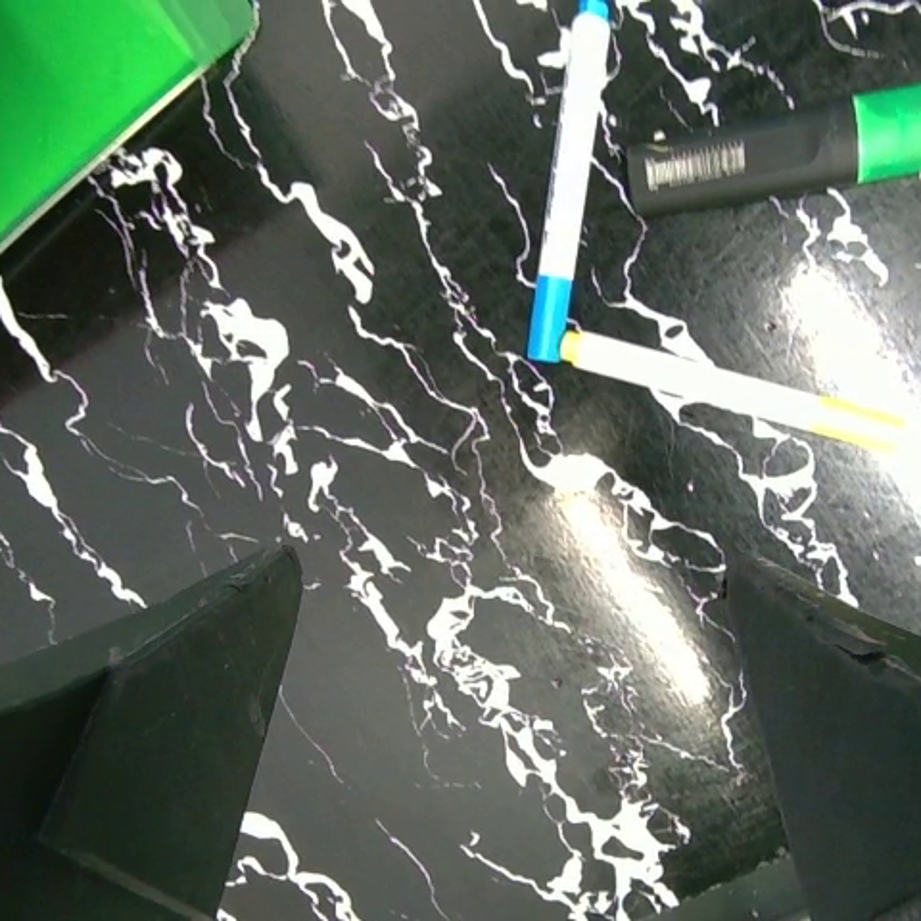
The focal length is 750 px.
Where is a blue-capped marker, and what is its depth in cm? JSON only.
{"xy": [590, 29], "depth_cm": 25.1}
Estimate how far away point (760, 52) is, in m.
0.252
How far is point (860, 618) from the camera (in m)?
0.106
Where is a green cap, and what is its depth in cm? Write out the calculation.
Position in the image: (910, 125)
Edges: (903, 88), (919, 171)
Size in pixels = √((919 - 903)² + (171 - 88)²) = 85 px
Physical size ≈ 2.6 cm
Depth = focal length × physical size / size in pixels = 750 × 2.6 / 85 = 22.9 cm
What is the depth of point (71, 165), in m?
0.296
